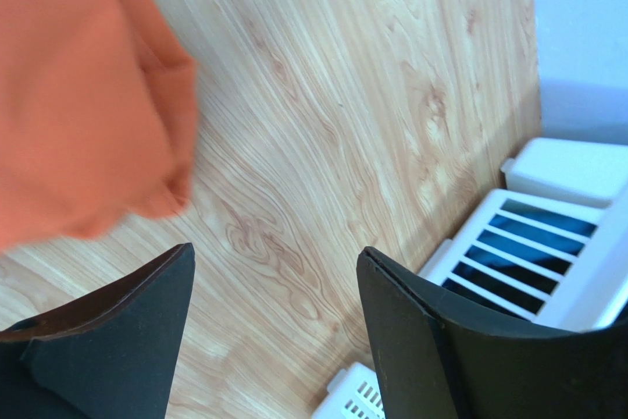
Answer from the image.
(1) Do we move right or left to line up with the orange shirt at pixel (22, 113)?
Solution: My answer: left.
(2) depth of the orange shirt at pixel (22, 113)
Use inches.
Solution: The depth is 6.1 inches.
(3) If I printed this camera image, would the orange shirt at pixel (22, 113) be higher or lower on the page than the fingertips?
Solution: The orange shirt at pixel (22, 113) is higher in the camera image.
